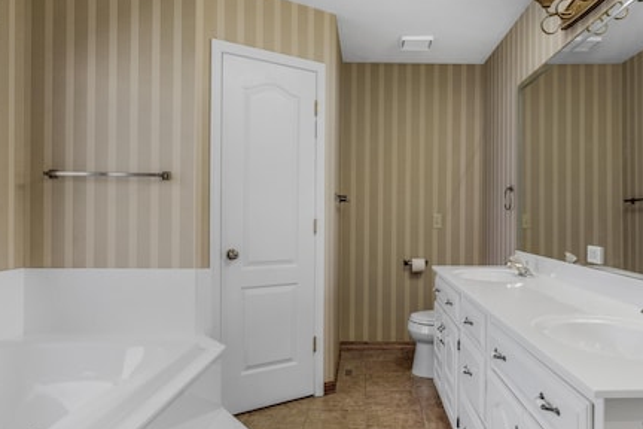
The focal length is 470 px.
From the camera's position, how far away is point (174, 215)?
2.49 m

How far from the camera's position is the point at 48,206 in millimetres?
2511

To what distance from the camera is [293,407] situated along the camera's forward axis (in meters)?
2.76

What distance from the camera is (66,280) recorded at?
8.27 ft

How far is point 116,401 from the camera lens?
149cm

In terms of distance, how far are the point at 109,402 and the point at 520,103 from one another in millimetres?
2609

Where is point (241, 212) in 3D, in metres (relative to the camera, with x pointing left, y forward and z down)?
(0.43, 2.63, -0.02)

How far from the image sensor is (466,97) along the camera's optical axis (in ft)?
12.3

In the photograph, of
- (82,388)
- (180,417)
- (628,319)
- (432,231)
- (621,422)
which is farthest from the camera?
(432,231)

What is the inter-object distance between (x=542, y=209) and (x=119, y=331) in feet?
7.55

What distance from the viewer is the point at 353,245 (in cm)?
382

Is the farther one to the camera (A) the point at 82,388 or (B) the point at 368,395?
(B) the point at 368,395

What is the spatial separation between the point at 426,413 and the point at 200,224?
5.30 ft

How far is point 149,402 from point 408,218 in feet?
8.60

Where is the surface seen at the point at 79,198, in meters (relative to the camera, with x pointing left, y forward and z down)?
(1.24, 2.50, -0.09)

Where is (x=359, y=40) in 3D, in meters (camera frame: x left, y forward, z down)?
(-0.27, 3.28, -1.24)

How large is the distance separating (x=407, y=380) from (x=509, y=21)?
94.7 inches

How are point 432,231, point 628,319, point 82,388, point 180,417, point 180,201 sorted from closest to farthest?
point 628,319 → point 180,417 → point 82,388 → point 180,201 → point 432,231

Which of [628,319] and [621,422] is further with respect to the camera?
[628,319]

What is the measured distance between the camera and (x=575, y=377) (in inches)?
39.3

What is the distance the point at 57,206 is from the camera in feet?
8.24

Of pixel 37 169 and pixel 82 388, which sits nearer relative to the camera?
pixel 82 388

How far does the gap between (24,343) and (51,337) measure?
125mm
